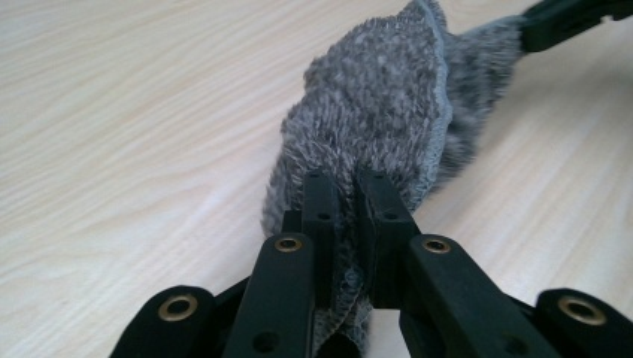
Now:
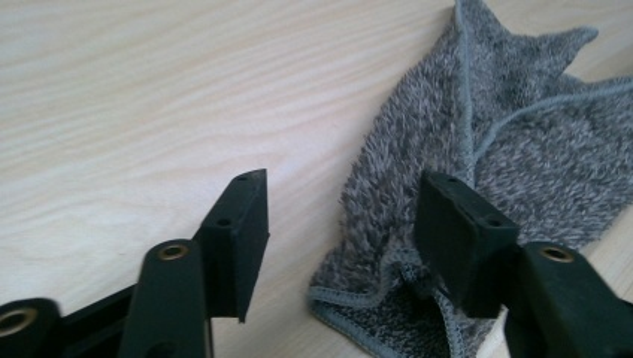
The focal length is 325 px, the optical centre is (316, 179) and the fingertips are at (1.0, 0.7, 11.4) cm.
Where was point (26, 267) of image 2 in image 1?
out of view
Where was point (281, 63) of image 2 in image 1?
[210, 100]
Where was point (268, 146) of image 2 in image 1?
[198, 179]
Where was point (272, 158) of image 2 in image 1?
[202, 190]
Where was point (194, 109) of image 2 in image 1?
[131, 159]
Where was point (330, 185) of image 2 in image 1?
[257, 205]
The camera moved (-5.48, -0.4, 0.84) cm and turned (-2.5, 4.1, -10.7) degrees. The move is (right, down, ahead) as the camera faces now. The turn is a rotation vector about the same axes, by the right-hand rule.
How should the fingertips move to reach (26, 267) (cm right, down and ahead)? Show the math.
Match in image 1: out of view, so can't triangulate
Depth by eye ~ 12.6 cm
Right of the camera ~ -11.4 cm
Down from the camera ~ 3.5 cm
From the fingertips = (right, down, depth) - fingertips = (-11.4, 3.5, 12.6) - (1.0, 0.7, 11.4) = (-12.4, 2.8, 1.2) cm
Would closing now pinch that exact spot? no
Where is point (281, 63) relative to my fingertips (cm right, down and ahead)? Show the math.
Match in image 1: (210, 100)
Lens distortion: small
Corrected for the turn = (210, 100) rotated by (2.5, -4.1, 10.7) degrees = (201, 61)
Parallax in x = 201 - 281 = -80 px
Pixels from centre = 201 - 316 = -115 px
Depth = (focal length * move right - pixels from centre * move ahead) / parallax = (325 * (-5.48) - (-115) * 0.84) / (-80) = (-1781 - (-96.6)) / (-80) = -1684.4 / (-80) = 21.1 cm
Right of the camera = (x - centre x) * depth / focal length = (281 - 316) * 21.1 / 325 = -2.3 cm
Down from the camera = (y - centre y) * depth / focal length = (63 - 179) * 21.1 / 325 = -7.5 cm
From the fingertips = (right, down, depth) - fingertips = (-2.3, -7.5, 21.1) - (1.0, 0.7, 11.4) = (-3.3, -8.2, 9.7) cm
Would closing now pinch that exact spot? no
